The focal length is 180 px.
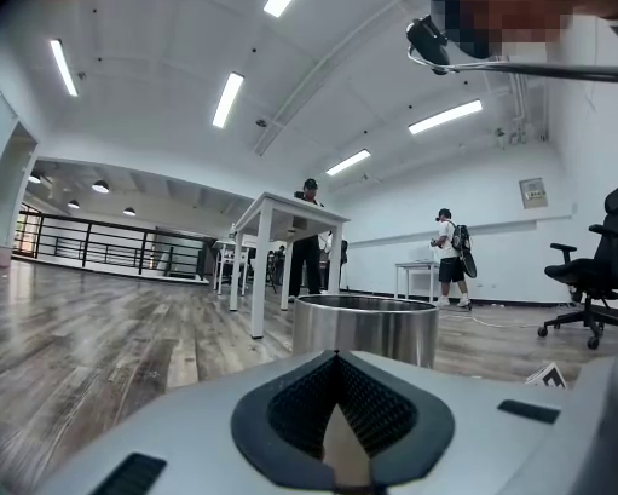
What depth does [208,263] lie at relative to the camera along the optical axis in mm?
4309

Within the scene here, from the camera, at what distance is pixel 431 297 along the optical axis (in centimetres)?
273.8

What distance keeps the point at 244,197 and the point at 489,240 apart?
5.33 m

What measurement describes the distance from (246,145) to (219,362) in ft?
16.19

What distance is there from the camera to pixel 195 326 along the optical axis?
947mm

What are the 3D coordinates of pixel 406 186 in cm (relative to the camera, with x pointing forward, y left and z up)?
(398.6, -233.3, 152.3)

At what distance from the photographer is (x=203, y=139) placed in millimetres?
3778

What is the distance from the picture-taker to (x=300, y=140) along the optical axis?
4036 mm

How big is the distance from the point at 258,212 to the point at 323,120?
3319 millimetres

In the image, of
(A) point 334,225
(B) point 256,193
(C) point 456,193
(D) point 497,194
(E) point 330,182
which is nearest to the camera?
(A) point 334,225

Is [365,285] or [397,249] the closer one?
[397,249]

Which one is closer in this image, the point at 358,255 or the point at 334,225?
the point at 334,225

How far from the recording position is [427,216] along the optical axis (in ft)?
11.46

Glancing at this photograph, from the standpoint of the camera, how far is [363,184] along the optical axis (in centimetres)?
505.8

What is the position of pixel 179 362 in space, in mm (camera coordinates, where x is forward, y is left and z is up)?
(508, 464, -383)

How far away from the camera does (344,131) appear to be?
11.694 feet

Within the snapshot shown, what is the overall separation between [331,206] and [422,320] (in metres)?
5.87

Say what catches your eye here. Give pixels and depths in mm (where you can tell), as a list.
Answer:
- office chair (588, 280)
- bin (364, 328): 184 mm
